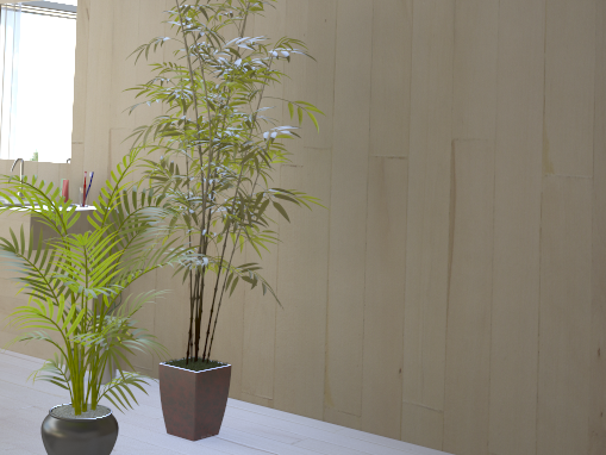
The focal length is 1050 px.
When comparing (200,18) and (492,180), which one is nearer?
(492,180)

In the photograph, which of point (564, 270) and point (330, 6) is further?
point (330, 6)

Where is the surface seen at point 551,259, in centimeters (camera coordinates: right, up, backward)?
(87, -10, -383)

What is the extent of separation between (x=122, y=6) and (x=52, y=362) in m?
2.07

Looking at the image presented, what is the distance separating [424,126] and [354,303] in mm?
774

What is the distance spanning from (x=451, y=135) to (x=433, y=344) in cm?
80

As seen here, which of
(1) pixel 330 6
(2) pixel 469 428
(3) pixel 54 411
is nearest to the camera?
(3) pixel 54 411

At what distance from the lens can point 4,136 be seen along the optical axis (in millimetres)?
5692

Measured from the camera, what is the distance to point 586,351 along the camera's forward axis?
149 inches

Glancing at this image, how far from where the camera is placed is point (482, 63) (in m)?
3.94

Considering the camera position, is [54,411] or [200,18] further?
[200,18]

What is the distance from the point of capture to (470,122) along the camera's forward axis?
157 inches

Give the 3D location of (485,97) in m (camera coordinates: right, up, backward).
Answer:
(0.67, 0.49, -3.94)

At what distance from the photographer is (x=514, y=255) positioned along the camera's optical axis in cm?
391

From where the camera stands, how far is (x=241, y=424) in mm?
4333

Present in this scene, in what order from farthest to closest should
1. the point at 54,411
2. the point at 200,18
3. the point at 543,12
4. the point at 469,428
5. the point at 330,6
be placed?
the point at 200,18, the point at 330,6, the point at 469,428, the point at 543,12, the point at 54,411

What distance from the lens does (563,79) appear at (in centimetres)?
376

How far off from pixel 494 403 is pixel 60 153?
2613 millimetres

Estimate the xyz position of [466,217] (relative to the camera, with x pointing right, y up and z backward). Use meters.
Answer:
(0.61, 0.04, -4.02)

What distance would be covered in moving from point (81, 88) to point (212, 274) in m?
1.26

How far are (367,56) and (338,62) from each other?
14 centimetres

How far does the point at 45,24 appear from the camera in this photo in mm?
5453

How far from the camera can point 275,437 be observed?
164 inches
